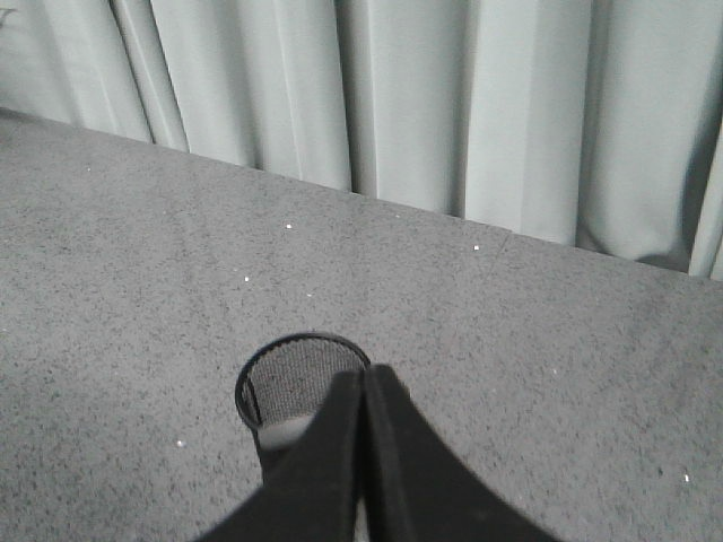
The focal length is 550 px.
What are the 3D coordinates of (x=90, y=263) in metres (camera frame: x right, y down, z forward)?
(-0.307, 0.005, 0.622)

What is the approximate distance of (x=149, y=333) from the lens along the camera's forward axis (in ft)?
1.738

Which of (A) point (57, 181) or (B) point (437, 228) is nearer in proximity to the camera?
(B) point (437, 228)

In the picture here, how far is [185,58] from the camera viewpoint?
717 millimetres

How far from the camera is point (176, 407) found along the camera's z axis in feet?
1.511

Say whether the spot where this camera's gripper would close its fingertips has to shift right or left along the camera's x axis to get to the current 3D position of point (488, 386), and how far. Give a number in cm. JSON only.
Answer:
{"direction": "right", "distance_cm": 10.2}

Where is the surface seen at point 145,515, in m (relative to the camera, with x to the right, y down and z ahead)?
(-0.153, 0.178, 0.387)

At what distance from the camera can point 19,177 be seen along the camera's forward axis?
30.87 inches

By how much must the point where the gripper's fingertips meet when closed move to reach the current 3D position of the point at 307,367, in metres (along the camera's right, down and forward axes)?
(-0.042, 0.046, 0.281)

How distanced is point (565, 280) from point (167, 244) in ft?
1.454

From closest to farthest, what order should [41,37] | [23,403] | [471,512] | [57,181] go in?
[471,512] → [23,403] → [57,181] → [41,37]

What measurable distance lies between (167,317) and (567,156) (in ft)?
1.414

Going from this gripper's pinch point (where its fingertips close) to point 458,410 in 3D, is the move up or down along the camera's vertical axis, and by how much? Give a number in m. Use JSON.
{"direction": "down", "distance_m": 0.090}

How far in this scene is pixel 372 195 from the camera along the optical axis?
72.6cm

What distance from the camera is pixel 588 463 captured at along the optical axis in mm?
407

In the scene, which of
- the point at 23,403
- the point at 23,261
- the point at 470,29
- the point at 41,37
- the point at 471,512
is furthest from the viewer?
the point at 41,37

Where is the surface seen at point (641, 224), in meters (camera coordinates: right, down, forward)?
(0.298, -0.038, 0.604)

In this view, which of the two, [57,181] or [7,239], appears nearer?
[7,239]

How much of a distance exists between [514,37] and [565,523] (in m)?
0.408

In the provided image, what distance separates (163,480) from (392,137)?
0.423 meters

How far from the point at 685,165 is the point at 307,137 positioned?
0.418 m

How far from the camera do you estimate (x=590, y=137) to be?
0.574 metres

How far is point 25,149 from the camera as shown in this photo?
85.2 centimetres

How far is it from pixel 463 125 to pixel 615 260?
220 mm

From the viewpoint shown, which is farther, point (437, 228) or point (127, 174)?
point (127, 174)

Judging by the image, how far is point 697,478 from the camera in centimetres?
39.4

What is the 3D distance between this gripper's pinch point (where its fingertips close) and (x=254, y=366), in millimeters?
268
